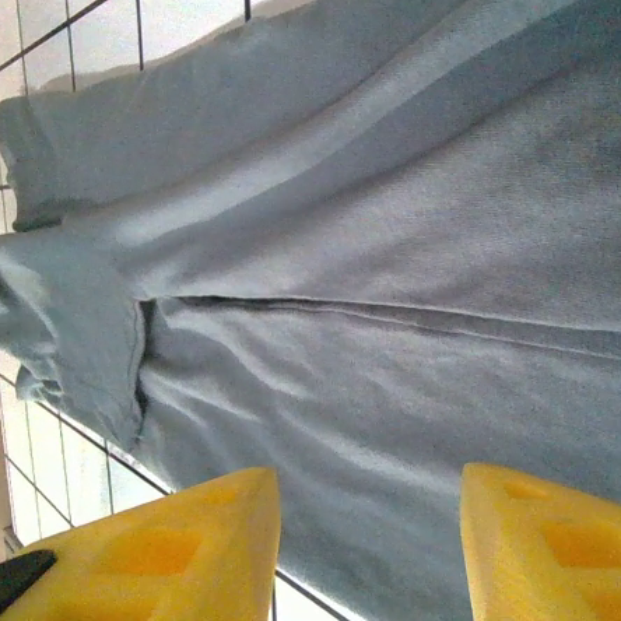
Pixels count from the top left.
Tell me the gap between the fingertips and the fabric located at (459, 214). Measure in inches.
About 3.9 inches
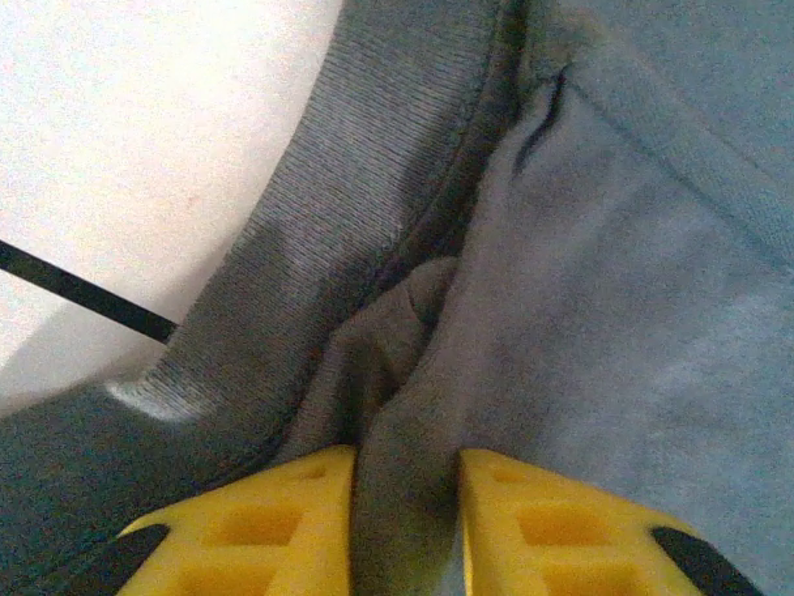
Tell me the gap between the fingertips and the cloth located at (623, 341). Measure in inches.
About 2.0 inches
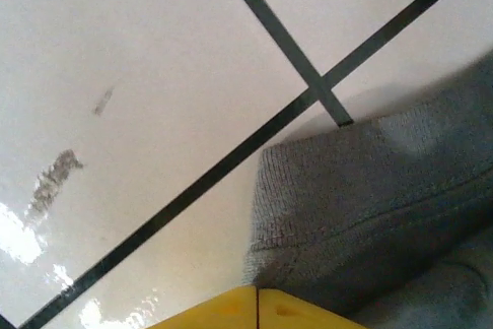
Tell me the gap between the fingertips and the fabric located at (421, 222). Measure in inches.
About 1.9 inches
